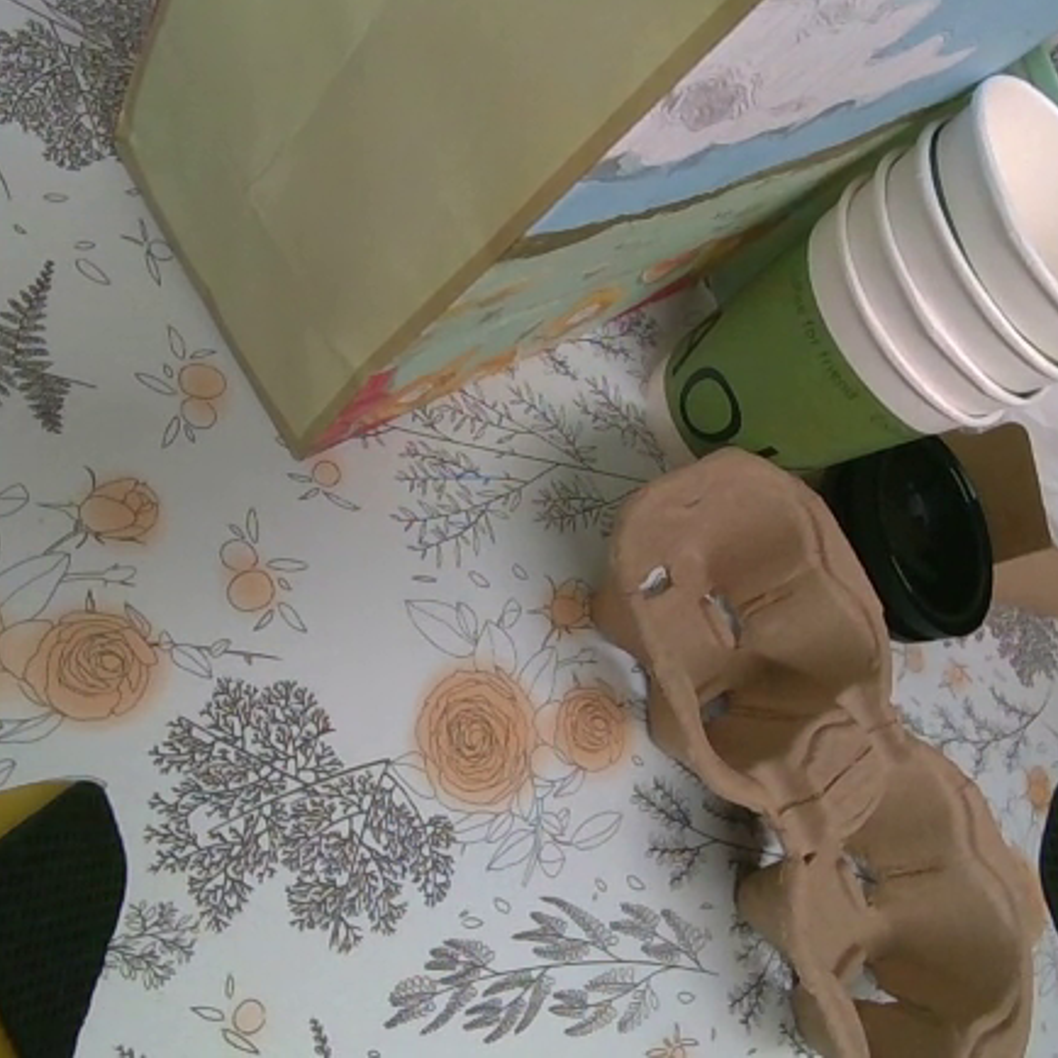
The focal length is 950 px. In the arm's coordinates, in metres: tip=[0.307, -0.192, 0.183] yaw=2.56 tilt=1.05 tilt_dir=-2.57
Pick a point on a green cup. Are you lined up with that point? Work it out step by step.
Green cup: pixel (761, 381)
Going straight down, the gripper lands at: (151, 892)
Gap right in the image ≈ 0.149 m
Gap up in the image ≈ 0.157 m
Image right, in the arm's axes = (cos(yaw), sin(yaw)) = (cos(2.56), sin(2.56)) = (-0.836, 0.549)
Image up, in the arm's axes = (-sin(yaw), cos(yaw)) = (-0.549, -0.836)
Move = gap right × image right + gap up × image up = 0.149 × (-0.836, 0.549) + 0.157 × (-0.549, -0.836) = (-0.211, -0.049) m
Goal = tip + move = (0.307, -0.192) + (-0.211, -0.049) = (0.096, -0.241) m
Distance to move = √((-0.211)² + (-0.049)²) = 0.217 m
Lined up (within 0.02 m)? 0.217 ≥ 0.02, so no
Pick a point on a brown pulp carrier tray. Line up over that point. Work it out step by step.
Brown pulp carrier tray: pixel (739, 596)
Going straight down, the gripper lands at: (151, 892)
Gap right in the image ≈ 0.182 m
Gap up in the image ≈ 0.103 m
Image right, in the arm's axes = (cos(yaw), sin(yaw)) = (cos(2.56), sin(2.56)) = (-0.836, 0.549)
Image up, in the arm's axes = (-sin(yaw), cos(yaw)) = (-0.549, -0.836)
Move = gap right × image right + gap up × image up = 0.182 × (-0.836, 0.549) + 0.103 × (-0.549, -0.836) = (-0.209, 0.014) m
Goal = tip + move = (0.307, -0.192) + (-0.209, 0.014) = (0.098, -0.178) m
Distance to move = √((-0.209)² + 0.014²) = 0.209 m
Lined up to begin with (within 0.02 m)? 0.209 ≥ 0.02, so no
